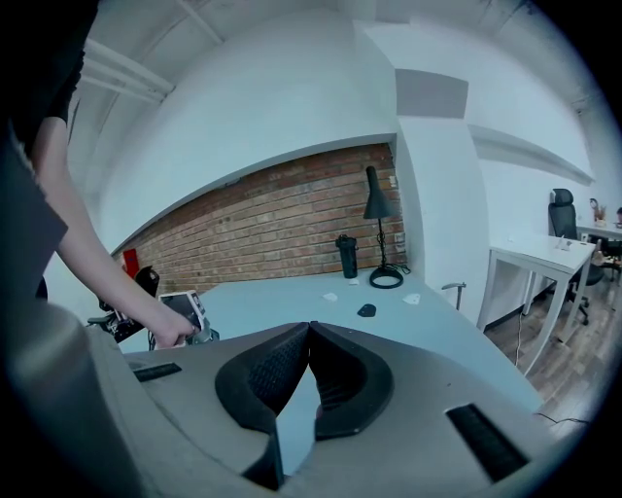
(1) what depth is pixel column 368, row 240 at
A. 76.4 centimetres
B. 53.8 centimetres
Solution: A. 76.4 centimetres
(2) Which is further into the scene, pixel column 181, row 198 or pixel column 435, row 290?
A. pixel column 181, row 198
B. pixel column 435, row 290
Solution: A. pixel column 181, row 198
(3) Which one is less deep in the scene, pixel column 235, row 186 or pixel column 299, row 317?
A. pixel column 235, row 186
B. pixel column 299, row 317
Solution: B. pixel column 299, row 317
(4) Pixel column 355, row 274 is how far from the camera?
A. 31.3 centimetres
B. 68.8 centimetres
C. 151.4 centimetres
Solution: B. 68.8 centimetres
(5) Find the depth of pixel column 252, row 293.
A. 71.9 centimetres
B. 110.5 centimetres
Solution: A. 71.9 centimetres
